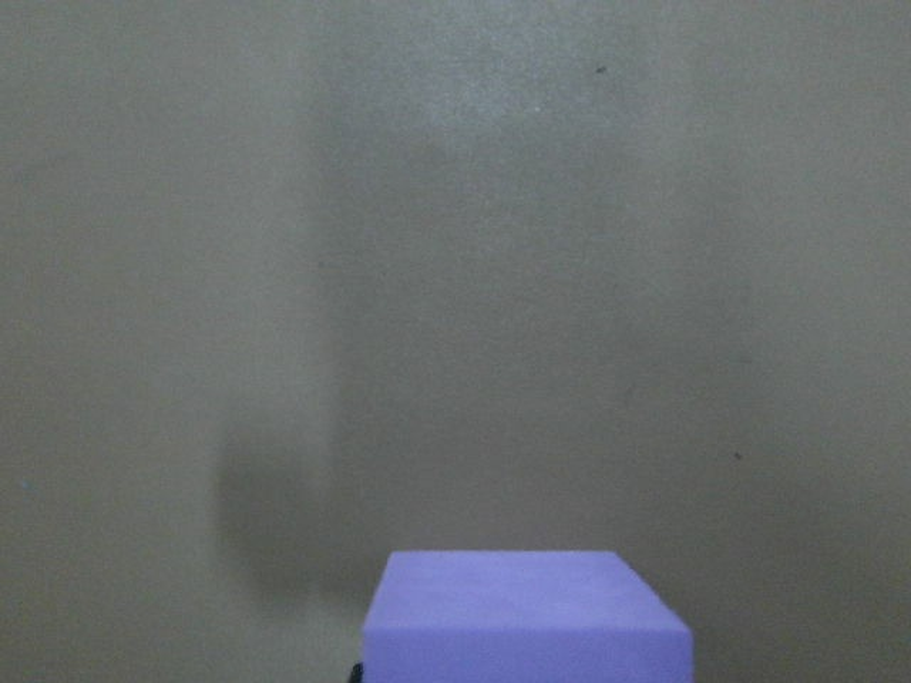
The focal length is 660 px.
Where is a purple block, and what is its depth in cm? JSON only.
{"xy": [457, 615], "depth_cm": 12.6}
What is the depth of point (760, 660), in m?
0.177
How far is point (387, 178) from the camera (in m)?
0.186
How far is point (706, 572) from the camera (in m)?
0.179
